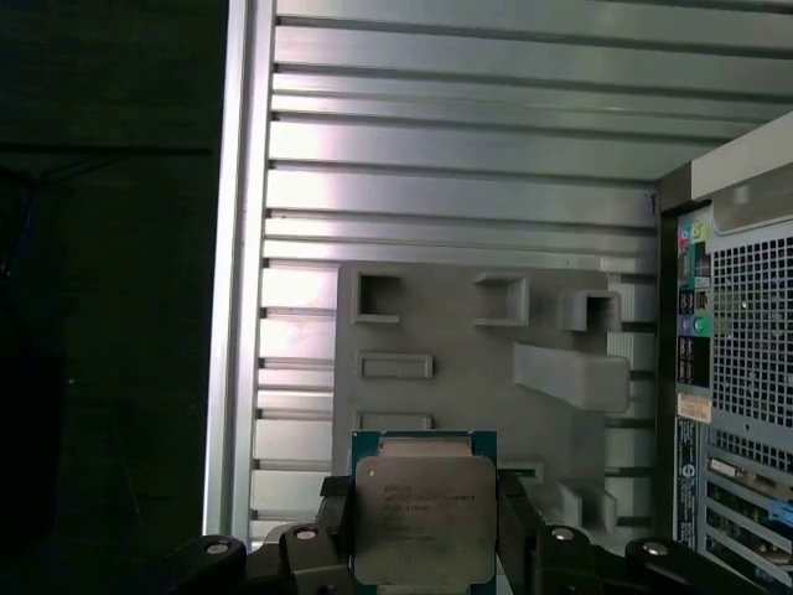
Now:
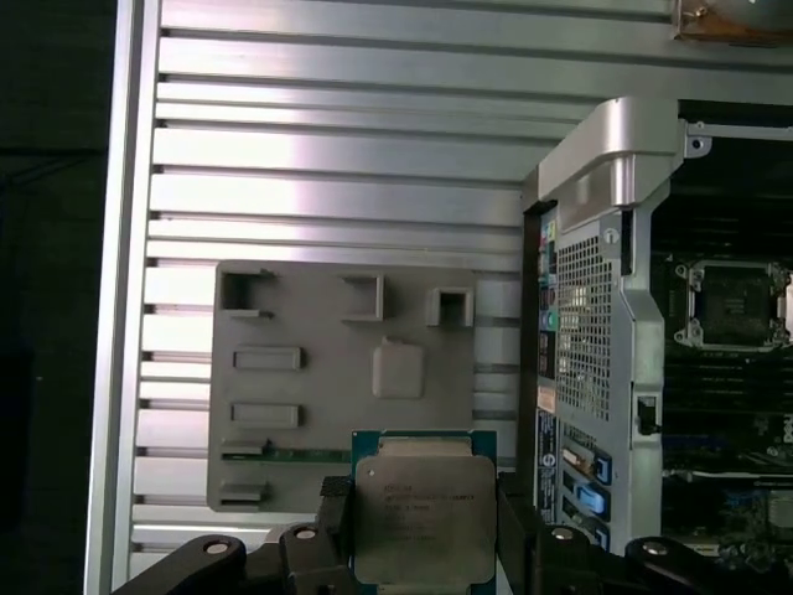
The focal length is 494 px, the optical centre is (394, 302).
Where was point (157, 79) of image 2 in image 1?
[273, 70]
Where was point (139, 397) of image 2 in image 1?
[256, 406]
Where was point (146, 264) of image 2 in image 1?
[262, 265]
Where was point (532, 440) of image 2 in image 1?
[671, 450]
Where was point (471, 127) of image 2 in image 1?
[600, 123]
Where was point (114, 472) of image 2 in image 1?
[230, 487]
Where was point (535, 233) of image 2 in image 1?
[671, 234]
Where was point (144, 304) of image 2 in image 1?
[260, 307]
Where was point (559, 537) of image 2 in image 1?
on the gripper
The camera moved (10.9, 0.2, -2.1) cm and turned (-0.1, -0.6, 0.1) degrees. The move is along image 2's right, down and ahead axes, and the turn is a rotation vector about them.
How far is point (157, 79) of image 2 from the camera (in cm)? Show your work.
Same point in image 1: (273, 70)
Lens distortion: small
With the camera's turn undone = (273, 70) rotated by (0.1, 0.6, -0.1) degrees = (278, 70)
Parallax in x = 278 − 157 = 121 px
Pixels from centre = 278 − 394 = -116 px
Depth = (focal length × move right − pixels from centre × move ahead) / parallax = (494 × 10.9 − (-116) × (-2.1)) / 121 = (5384.6 − 243.6) / 121 = 5141 / 121 = 42.5 cm
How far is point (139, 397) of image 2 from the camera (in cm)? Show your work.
Same point in image 1: (256, 406)
Lens distortion: small
With the camera's turn undone = (256, 406) rotated by (0.1, 0.6, -0.1) degrees = (262, 405)
Parallax in x = 262 − 139 = 123 px
Pixels from centre = 262 − 394 = -132 px
Depth = (focal length × move right − pixels from centre × move ahead) / parallax = (494 × 10.9 − (-132) × (-2.1)) / 123 = (5384.6 − 277.2) / 123 = 5107.4 / 123 = 41.5 cm
